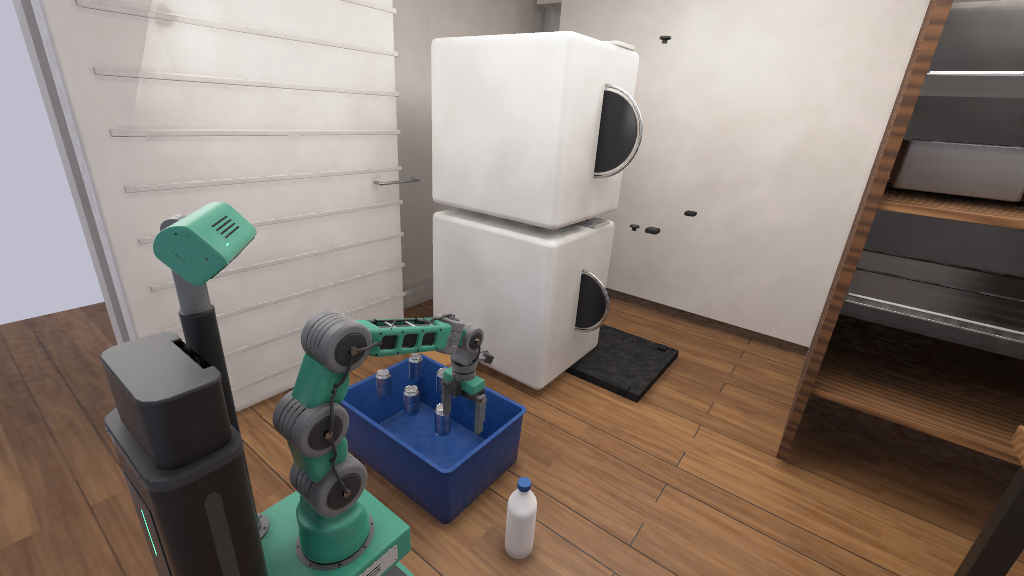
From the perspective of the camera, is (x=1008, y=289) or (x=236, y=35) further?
(x=1008, y=289)

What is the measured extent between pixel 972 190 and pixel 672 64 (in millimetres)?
1935

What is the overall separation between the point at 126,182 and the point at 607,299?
82.93 inches

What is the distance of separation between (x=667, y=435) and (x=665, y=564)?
0.732 meters

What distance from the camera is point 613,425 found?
7.512ft

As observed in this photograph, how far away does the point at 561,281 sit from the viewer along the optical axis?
2274 mm

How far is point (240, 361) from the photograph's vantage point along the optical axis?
7.063 feet

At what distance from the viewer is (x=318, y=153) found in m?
2.182

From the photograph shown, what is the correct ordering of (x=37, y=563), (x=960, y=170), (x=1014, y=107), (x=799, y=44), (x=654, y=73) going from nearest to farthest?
1. (x=37, y=563)
2. (x=960, y=170)
3. (x=1014, y=107)
4. (x=799, y=44)
5. (x=654, y=73)

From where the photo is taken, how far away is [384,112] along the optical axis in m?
2.412

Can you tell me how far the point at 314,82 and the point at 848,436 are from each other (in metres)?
3.178

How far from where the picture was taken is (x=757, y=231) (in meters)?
3.012

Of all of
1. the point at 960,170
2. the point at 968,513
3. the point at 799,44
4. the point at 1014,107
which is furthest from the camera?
the point at 799,44

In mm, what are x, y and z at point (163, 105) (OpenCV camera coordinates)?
(-1295, -678, 1662)

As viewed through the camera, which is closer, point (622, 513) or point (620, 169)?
point (622, 513)

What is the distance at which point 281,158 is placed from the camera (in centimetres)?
205.0

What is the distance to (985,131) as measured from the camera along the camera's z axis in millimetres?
2171

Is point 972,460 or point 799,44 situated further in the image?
point 799,44

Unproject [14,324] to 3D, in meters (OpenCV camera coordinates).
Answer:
(-3.203, 0.235, 2.880)

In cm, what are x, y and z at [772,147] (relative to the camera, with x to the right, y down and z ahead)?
(165.1, -89.1, 283.5)

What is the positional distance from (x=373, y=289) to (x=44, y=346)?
1984 mm

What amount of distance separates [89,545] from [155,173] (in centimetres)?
133.2

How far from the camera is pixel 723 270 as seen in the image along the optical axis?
10.535 ft
